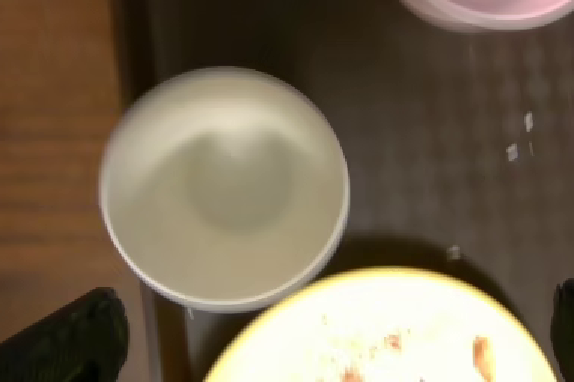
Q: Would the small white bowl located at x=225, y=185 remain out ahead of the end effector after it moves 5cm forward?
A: Yes.
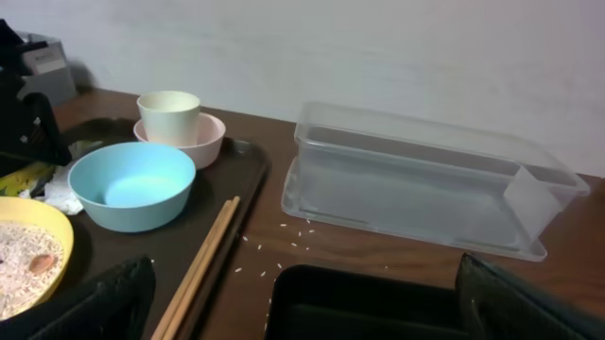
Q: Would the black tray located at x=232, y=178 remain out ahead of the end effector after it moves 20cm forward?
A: Yes.
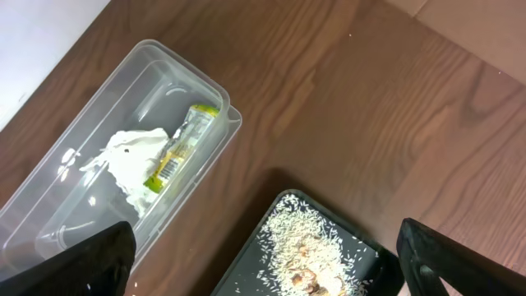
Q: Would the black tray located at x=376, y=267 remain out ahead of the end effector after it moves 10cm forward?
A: Yes.
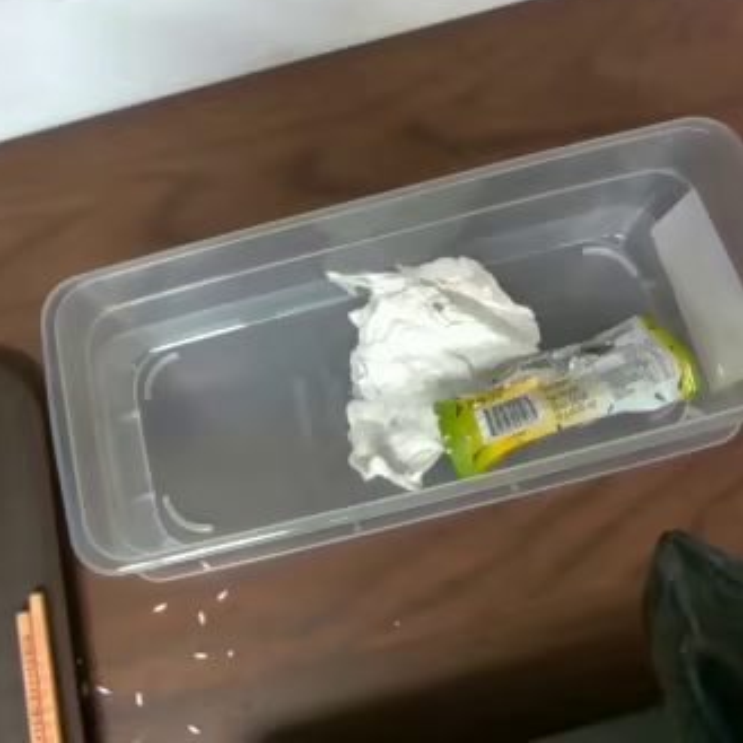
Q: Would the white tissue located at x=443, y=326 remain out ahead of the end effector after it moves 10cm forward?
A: Yes.
